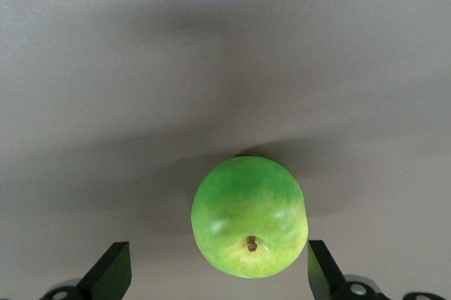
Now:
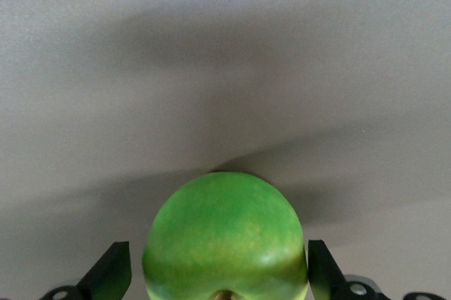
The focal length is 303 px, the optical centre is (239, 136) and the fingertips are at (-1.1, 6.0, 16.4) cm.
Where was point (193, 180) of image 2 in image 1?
[224, 162]
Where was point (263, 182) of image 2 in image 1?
[274, 163]
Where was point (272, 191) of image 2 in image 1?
[281, 169]
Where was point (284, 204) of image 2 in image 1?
[289, 177]
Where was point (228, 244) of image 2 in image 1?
[253, 204]
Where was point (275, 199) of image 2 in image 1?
[283, 174]
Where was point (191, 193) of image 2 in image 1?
[224, 172]
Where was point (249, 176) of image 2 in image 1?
[263, 158]
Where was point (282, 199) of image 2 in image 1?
[288, 174]
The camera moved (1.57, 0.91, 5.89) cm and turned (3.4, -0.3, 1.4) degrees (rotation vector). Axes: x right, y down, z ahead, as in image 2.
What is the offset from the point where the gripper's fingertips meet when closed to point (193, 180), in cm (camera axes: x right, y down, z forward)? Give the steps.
Same point in image 1: (224, 162)
Lens distortion: small
With the camera's turn undone = (224, 162) rotated by (-3.4, 0.3, -1.4) degrees = (226, 181)
Disparity in x = 226 - 193 = 33 px
Pixels from centre = 226 - 239 = -13 px
Depth = (focal length · move right - pixels from centre · move ahead) / disparity = (303 · 1.57 - (-13) · 5.89) / 33 = (475.71 - (-76.57)) / 33 = 552.28 / 33 = 16.7 cm
Right of the camera = (x - centre x) · depth / focal length = (193 - 239) · 16.7 / 303 = -2.5 cm
Down from the camera = (y - centre y) · depth / focal length = (180 - 136) · 16.7 / 303 = 2.4 cm
Offset = (right, down, depth) - fingertips = (-2.5, 2.4, 16.7) - (-1.1, 6.0, 16.4) = (-1.4, -3.6, 0.3) cm
Is that point where the fingertips would close? no
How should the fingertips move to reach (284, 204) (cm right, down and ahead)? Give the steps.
Same point in image 1: (289, 177)
Lens distortion: small, but the parallax is too slight for a reliable depth
Depth ≈ 15.1 cm
Right of the camera = (x - centre x) · depth / focal length = (284 - 239) · 15.1 / 303 = 2.2 cm
Down from the camera = (y - centre y) · depth / focal length = (204 - 136) · 15.1 / 303 = 3.4 cm
Offset = (right, down, depth) - fingertips = (2.2, 3.4, 15.1) - (-1.1, 6.0, 16.4) = (3.3, -2.6, -1.3) cm
Is that point where the fingertips would close? no
